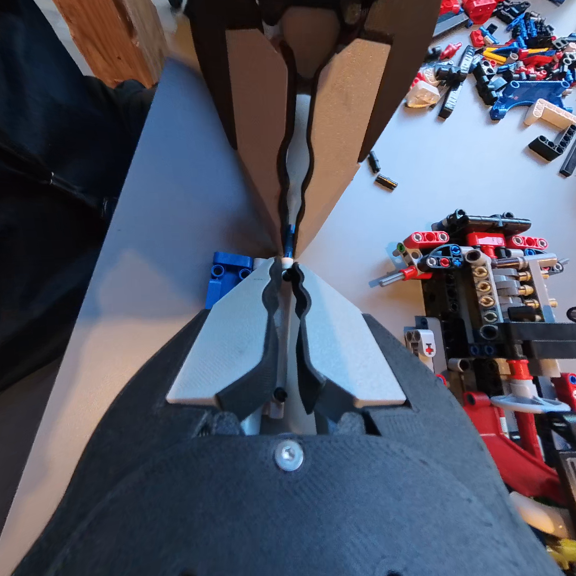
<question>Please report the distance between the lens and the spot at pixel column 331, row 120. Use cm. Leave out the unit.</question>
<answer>10.5</answer>
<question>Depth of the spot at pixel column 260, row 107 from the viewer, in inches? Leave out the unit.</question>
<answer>4.2</answer>
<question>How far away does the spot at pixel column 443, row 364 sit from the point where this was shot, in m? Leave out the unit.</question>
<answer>0.139</answer>
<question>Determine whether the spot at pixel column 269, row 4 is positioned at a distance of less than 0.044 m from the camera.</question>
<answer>No</answer>
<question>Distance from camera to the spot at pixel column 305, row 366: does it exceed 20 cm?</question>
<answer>No</answer>
